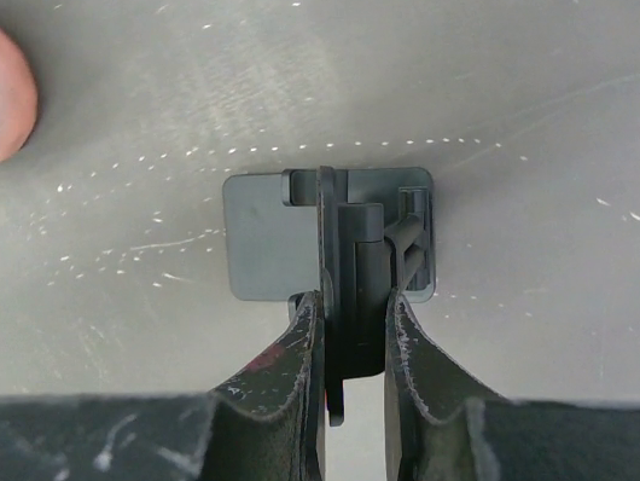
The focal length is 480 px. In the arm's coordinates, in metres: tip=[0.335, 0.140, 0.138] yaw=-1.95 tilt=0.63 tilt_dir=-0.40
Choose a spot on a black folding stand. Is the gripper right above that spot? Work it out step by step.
Black folding stand: pixel (259, 232)
Where the gripper would land: (361, 306)
Error right in the picture ≈ -0.057 m
Error up in the picture ≈ -0.005 m (as if seen from straight overhead; perspective puts the point's pixel above the landing spot)
Picture right, in the arm's axes = (cos(yaw), sin(yaw)) = (cos(-1.95), sin(-1.95)) = (-0.370, -0.929)
Picture up, in the arm's axes = (-sin(yaw), cos(yaw)) = (0.929, -0.370)
Move = error right × picture right + error up × picture up = -0.057 × (-0.370, -0.929) + (-0.005) × (0.929, -0.370) = (0.016, 0.055) m
New position = tip + move = (0.335, 0.140) + (0.016, 0.055) = (0.351, 0.195) m
Distance to move = √(0.016² + 0.055²) = 0.057 m
Lined up (within 0.02 m)? 0.057 ≥ 0.02, so no
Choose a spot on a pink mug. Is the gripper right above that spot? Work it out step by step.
Pink mug: pixel (5, 87)
Where the gripper would land: (361, 306)
Error right in the picture ≈ -0.171 m
Error up in the picture ≈ 0.072 m
Picture right, in the arm's axes = (cos(yaw), sin(yaw)) = (cos(-1.95), sin(-1.95)) = (-0.370, -0.929)
Picture up, in the arm's axes = (-sin(yaw), cos(yaw)) = (0.929, -0.370)
Move = error right × picture right + error up × picture up = -0.171 × (-0.370, -0.929) + 0.072 × (0.929, -0.370) = (0.130, 0.132) m
New position = tip + move = (0.335, 0.140) + (0.130, 0.132) = (0.465, 0.272) m
Distance to move = √(0.130² + 0.132²) = 0.185 m
Lined up (within 0.02 m)? 0.185 ≥ 0.02, so no
